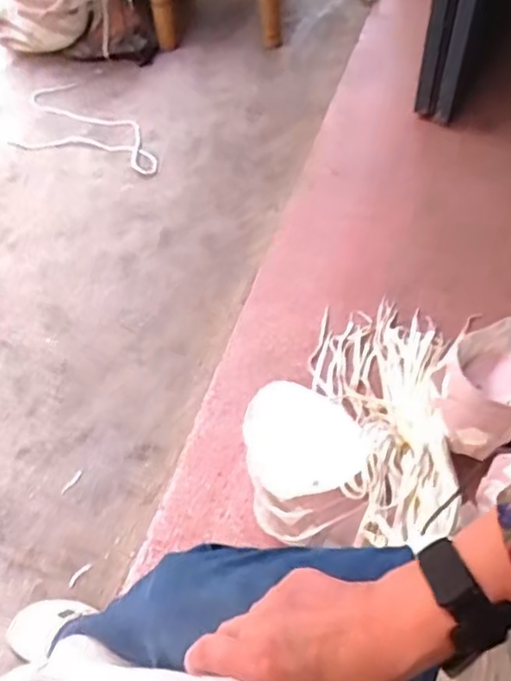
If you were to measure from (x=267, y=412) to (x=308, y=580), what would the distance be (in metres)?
0.591

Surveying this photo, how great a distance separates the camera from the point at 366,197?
134.3cm

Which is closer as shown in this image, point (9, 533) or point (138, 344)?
point (9, 533)

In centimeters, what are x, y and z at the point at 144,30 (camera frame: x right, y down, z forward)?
(-26.2, -73.9, 168.6)

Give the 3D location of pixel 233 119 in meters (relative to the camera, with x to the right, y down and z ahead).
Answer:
(-0.047, -0.499, 1.567)

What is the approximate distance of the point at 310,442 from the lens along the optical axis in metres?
0.909

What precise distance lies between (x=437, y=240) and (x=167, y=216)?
1.758 feet

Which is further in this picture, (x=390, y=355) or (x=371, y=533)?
(x=390, y=355)

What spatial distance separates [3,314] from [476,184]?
95.6 centimetres

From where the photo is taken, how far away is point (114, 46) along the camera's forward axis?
5.628 ft

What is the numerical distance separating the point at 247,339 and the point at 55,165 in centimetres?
69.7

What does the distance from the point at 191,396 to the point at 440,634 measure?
0.799 metres

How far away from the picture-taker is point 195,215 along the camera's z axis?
137.1 centimetres

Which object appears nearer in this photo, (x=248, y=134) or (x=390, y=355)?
(x=390, y=355)

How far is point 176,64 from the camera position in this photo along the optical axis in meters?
1.735

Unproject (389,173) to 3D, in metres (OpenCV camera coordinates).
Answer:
(0.276, -0.341, 1.380)

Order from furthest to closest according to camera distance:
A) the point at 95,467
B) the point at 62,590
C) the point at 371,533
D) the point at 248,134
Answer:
the point at 248,134, the point at 95,467, the point at 62,590, the point at 371,533

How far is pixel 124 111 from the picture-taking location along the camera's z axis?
5.291 ft

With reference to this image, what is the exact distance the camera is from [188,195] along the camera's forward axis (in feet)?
4.629

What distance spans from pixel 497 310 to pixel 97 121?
1.008m

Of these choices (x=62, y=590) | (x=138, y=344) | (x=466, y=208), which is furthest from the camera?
(x=466, y=208)

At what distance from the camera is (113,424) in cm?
107.7

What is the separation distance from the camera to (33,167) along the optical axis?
5.064 feet
